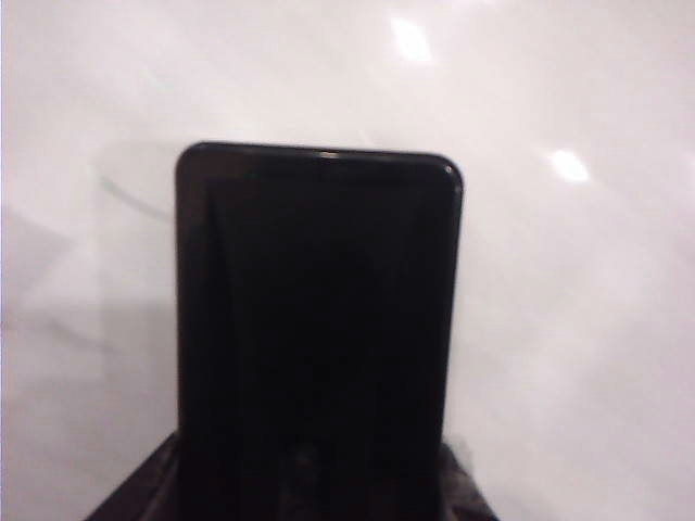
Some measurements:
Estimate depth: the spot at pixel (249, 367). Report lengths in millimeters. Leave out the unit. 93
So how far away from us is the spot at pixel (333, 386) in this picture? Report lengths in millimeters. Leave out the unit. 93
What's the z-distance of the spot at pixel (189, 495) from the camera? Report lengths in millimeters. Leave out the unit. 91
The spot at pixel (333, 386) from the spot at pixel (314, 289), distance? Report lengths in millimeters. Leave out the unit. 19
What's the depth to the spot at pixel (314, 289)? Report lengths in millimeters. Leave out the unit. 91
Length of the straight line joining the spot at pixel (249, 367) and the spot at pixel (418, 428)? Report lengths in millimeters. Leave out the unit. 34
